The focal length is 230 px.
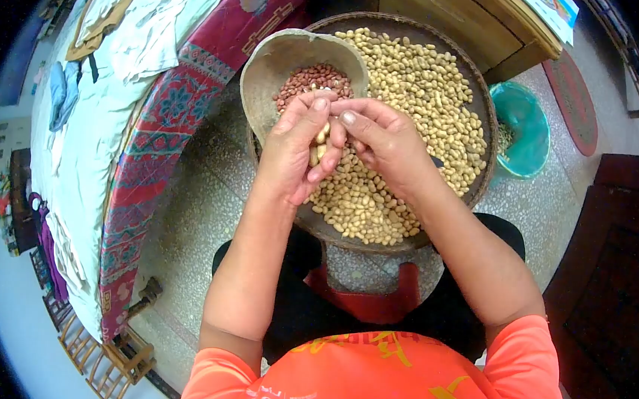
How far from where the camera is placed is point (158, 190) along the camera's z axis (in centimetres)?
83.6

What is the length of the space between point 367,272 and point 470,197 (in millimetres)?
477

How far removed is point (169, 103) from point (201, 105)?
3.81 inches

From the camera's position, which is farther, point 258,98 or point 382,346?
point 258,98

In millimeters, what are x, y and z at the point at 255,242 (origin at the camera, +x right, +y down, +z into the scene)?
(-70, 47, 242)

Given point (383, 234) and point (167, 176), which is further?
point (167, 176)

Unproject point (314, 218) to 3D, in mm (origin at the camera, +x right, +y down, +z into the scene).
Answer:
(-10, 37, 440)

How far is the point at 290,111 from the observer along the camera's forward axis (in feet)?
0.820

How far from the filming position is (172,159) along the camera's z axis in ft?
1.544

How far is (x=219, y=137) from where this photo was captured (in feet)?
2.552

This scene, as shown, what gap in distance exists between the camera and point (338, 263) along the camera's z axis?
30.09 inches

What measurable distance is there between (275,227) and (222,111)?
2.287 feet

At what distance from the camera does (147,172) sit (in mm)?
414

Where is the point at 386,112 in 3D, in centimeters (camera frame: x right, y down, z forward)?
(7.1, -9.5, 22.9)

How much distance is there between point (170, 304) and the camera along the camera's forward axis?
2.995 ft

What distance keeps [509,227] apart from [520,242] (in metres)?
0.033

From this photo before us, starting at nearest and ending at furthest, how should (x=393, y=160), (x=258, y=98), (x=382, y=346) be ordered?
(x=393, y=160) < (x=382, y=346) < (x=258, y=98)

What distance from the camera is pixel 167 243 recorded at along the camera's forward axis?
86.3 centimetres

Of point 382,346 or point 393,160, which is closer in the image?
point 393,160

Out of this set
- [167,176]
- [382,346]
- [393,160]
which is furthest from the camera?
[167,176]

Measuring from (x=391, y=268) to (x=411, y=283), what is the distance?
0.120 metres

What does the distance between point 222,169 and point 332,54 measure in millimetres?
601

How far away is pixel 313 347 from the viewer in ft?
0.857
